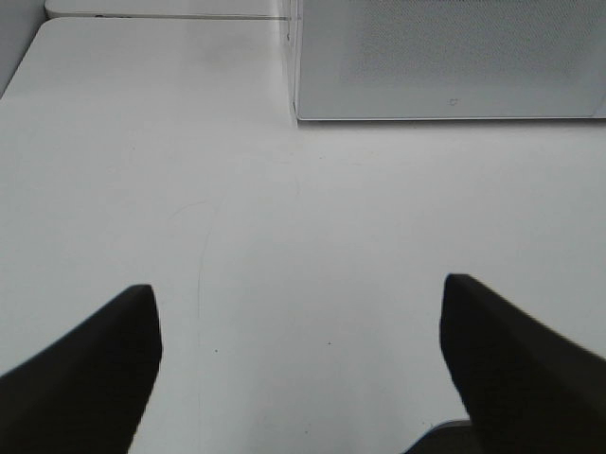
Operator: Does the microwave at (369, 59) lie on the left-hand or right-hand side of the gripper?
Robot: right
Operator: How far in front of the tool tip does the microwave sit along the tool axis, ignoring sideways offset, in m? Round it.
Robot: 0.40
